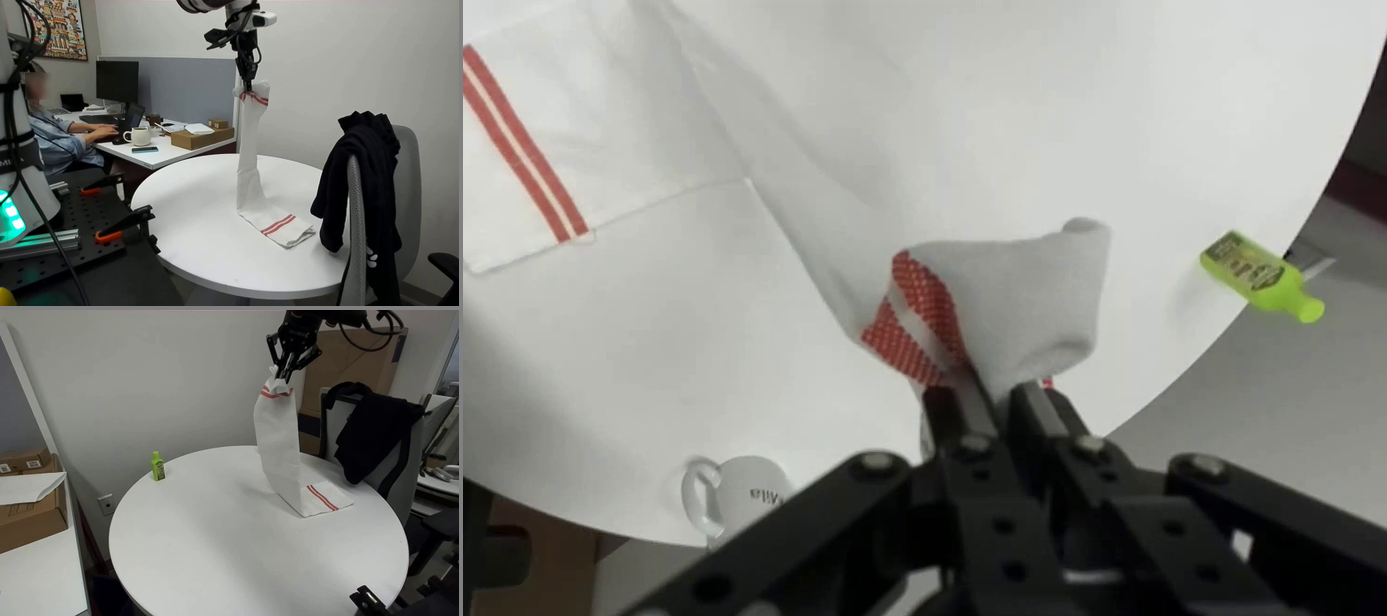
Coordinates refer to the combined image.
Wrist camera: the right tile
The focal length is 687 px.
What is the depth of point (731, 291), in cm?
57.6
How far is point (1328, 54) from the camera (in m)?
0.558
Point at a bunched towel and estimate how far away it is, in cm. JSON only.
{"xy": [1035, 291], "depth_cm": 16.7}
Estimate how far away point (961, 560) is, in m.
0.098
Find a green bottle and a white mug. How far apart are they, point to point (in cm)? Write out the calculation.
Green bottle: at (1258, 271), depth ~ 61.1 cm
White mug: at (744, 491), depth ~ 65.6 cm
Offset in the image plane ~ 50.8 cm
Depth offset = 65.6 - 61.1 = 4.5 cm
Straight-line distance = sqrt(offset in the image plane**2 + depth offset**2) = sqrt(50.8**2 + 4.5**2) = 51.0 cm
